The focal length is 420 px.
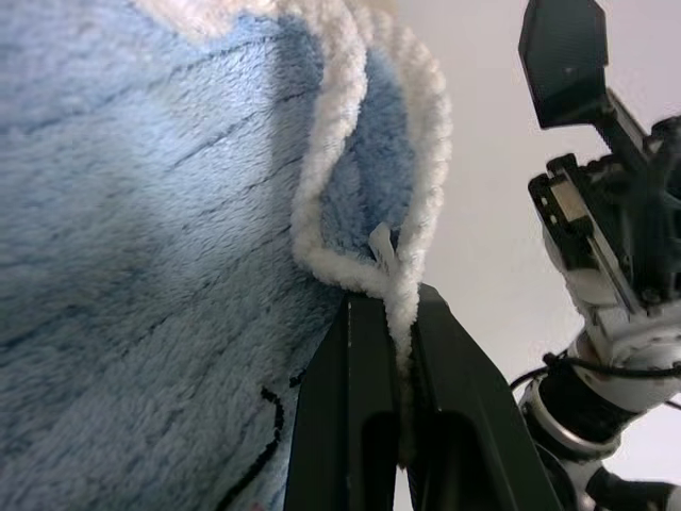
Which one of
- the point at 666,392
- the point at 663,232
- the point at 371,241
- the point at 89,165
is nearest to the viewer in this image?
the point at 89,165

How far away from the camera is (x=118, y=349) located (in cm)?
7.2

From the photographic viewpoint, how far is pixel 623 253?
0.140 m

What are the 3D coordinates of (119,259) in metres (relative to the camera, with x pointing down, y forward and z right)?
(0.000, 0.071, -0.038)

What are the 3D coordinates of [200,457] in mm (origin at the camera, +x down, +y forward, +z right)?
(35, 73, -24)

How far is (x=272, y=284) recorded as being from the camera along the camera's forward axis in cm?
9.0

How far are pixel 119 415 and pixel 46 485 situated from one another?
1.3 cm

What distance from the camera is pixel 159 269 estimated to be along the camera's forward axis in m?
0.076

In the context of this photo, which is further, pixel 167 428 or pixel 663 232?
pixel 663 232

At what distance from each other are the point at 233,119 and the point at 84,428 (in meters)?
0.063

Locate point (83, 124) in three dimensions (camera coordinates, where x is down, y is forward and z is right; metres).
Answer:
(-0.021, 0.066, -0.041)

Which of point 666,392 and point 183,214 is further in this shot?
point 666,392

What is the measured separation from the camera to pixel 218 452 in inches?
2.94

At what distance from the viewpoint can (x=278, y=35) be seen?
92 millimetres

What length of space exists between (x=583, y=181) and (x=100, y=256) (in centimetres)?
15.4

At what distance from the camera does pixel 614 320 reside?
6.78 inches

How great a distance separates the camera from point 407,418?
67mm

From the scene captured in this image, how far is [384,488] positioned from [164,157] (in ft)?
0.218

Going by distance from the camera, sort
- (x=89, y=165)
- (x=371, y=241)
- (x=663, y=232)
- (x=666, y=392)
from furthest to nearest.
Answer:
1. (x=666, y=392)
2. (x=663, y=232)
3. (x=371, y=241)
4. (x=89, y=165)

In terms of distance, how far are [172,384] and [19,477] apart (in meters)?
0.024

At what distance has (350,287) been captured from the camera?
0.284 feet
